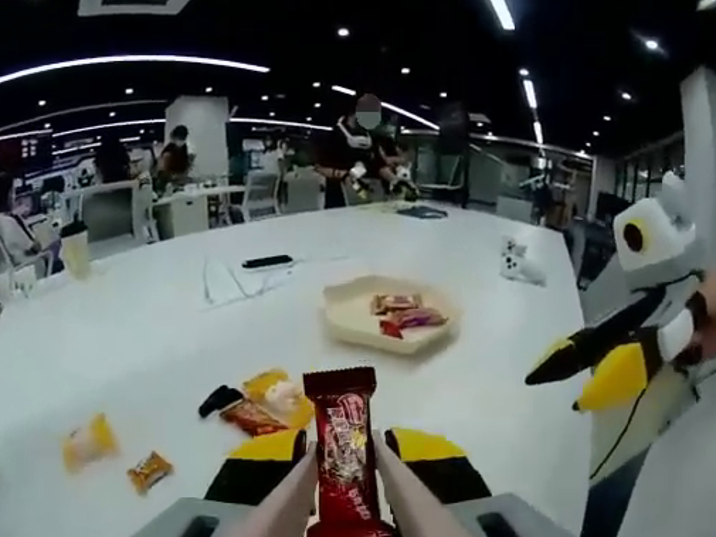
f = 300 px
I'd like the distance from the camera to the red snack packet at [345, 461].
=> Around 9.2 cm.
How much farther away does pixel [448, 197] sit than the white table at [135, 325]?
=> Around 186.0 cm.
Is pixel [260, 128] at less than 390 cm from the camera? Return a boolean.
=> False
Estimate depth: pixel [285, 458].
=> Around 7.9 cm.
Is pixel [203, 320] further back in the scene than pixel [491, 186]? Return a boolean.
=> False
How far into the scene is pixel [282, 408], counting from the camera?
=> Around 26.2 cm.
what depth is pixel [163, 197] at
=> Around 245.3 cm.
